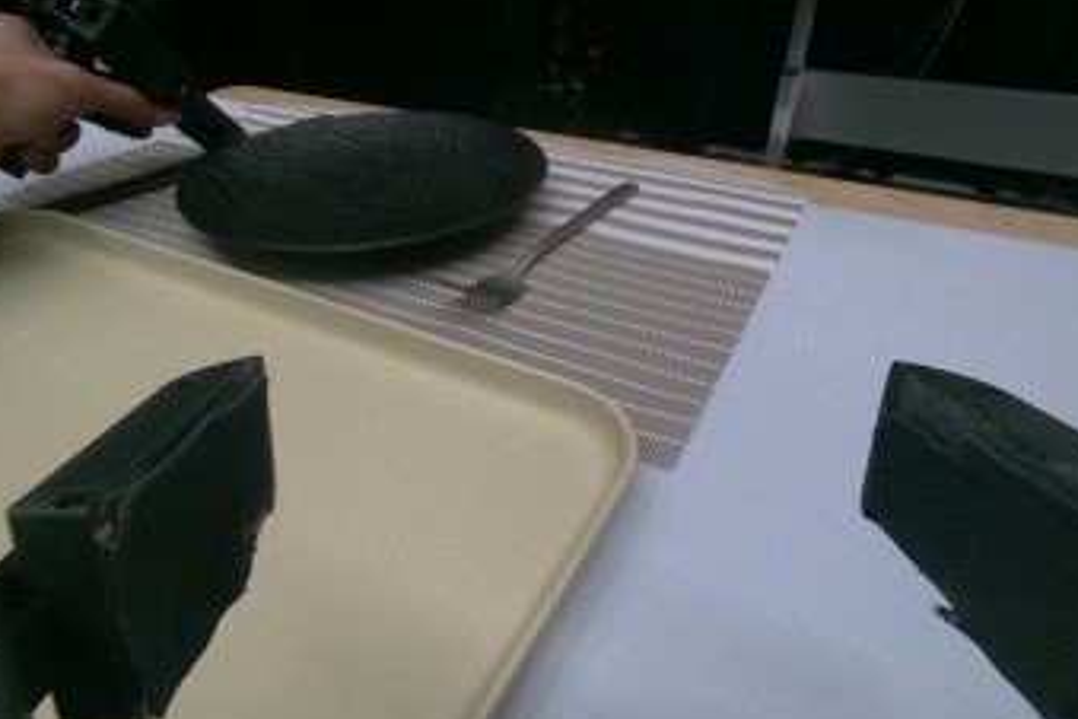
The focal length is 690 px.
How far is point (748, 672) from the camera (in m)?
0.171
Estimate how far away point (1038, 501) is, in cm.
6.5
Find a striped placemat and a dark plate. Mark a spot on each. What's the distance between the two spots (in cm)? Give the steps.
Striped placemat: pixel (628, 319), depth ≈ 30.3 cm
Dark plate: pixel (380, 179), depth ≈ 41.7 cm
Difference across the image ≈ 15.6 cm
Depth difference = 41.7 − 30.3 = 11.4 cm
Straight-line distance = √(difference across the image² + depth difference²) = √(15.6² + 11.4²) = 19.3 cm
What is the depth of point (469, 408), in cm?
25.2
